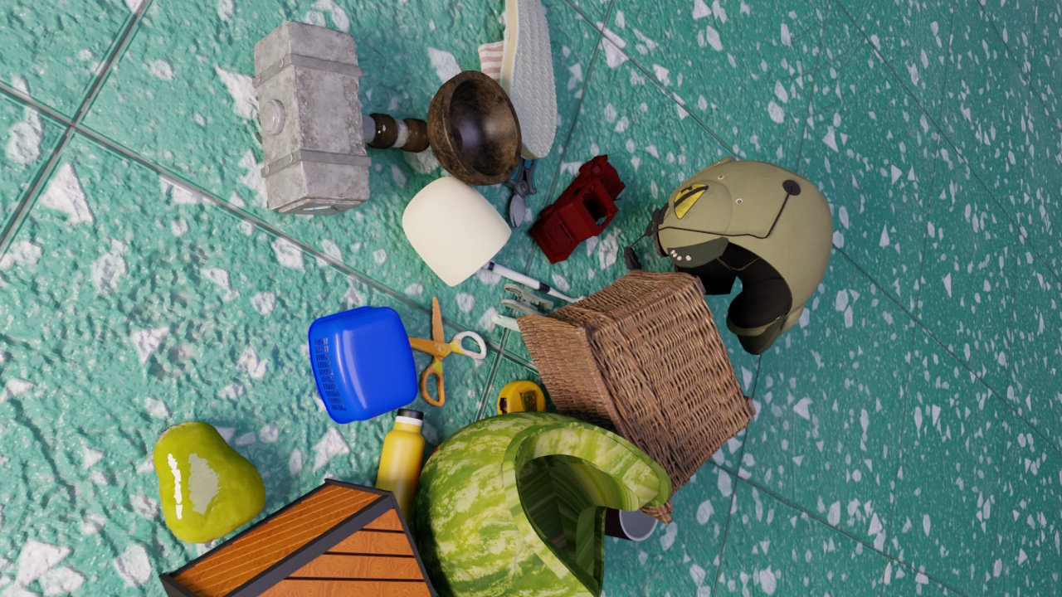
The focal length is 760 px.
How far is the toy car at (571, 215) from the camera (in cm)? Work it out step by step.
Opposite edges: (616, 170), (542, 252)
Actual size across the line of sight: about 14.5 cm
Size in the image = sqrt((616 - 542)^2 + (252 - 170)^2) = 110 px
Depth = focal length * actual size / size in the image = 760 * 14.5 / 110 = 100.2 cm
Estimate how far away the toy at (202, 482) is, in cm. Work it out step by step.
Opposite edges: (201, 421), (201, 543)
Actual size across the line of sight: about 10.9 cm
Size in the image = 543 - 421 = 122 px
Depth = focal length * actual size / size in the image = 760 * 10.9 / 122 = 67.9 cm
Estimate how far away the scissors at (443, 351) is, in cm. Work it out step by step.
Opposite edges: (479, 335), (423, 399)
Actual size across the line of sight: about 9.7 cm
Size in the image = sqrt((479 - 423)^2 + (399 - 335)^2) = 85 px
Depth = focal length * actual size / size in the image = 760 * 9.7 / 85 = 86.7 cm
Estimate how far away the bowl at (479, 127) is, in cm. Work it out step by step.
Opposite edges: (472, 70), (472, 185)
Actual size across the line of sight: about 12.5 cm
Size in the image = 185 - 70 = 115 px
Depth = focal length * actual size / size in the image = 760 * 12.5 / 115 = 82.6 cm
